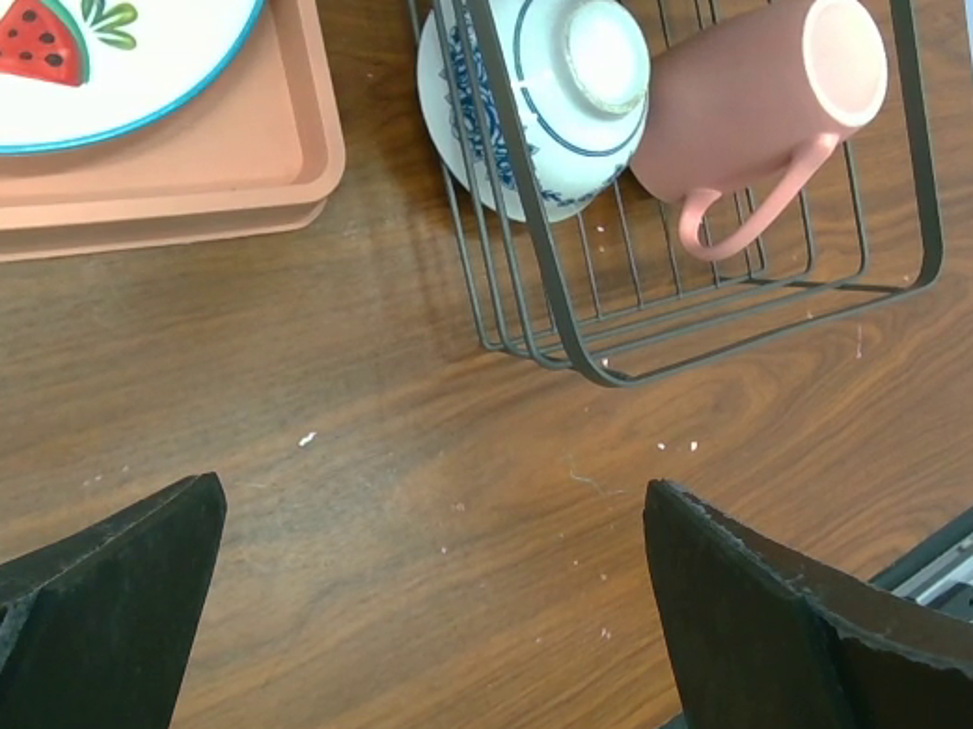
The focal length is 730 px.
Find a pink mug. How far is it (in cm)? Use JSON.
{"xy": [763, 94], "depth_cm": 31.5}
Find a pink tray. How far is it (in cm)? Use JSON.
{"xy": [245, 161], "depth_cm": 28.6}
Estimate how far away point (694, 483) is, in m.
0.440
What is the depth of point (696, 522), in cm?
11.6
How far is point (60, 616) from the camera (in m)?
0.088
